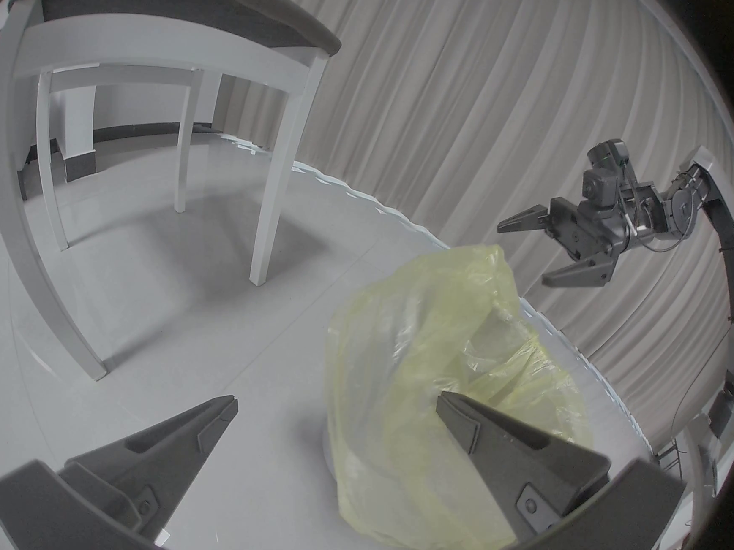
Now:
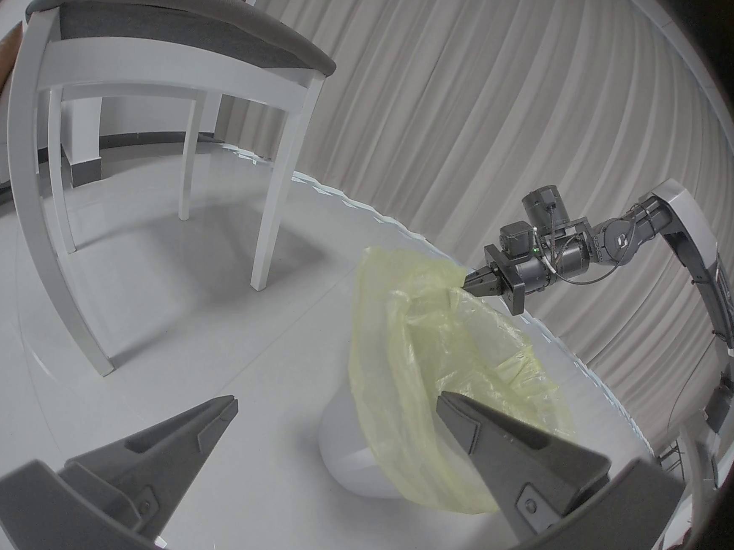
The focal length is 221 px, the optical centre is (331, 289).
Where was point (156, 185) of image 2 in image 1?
[151, 177]
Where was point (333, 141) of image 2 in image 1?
[334, 130]
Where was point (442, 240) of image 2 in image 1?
[446, 233]
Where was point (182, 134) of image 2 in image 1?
[178, 123]
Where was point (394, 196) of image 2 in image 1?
[396, 187]
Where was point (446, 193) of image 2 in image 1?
[450, 184]
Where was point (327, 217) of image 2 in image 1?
[328, 208]
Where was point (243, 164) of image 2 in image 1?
[242, 154]
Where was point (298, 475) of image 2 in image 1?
[301, 482]
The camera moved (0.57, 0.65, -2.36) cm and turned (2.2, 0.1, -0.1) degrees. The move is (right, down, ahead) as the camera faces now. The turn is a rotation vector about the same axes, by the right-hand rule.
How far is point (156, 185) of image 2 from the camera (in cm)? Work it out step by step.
Same point in image 1: (151, 177)
Lens distortion: too large to triangulate
Depth by eye: about 67.7 cm
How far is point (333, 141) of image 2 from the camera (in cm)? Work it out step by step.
Same point in image 1: (334, 130)
Lens distortion: too large to triangulate
Depth by eye: about 121.0 cm
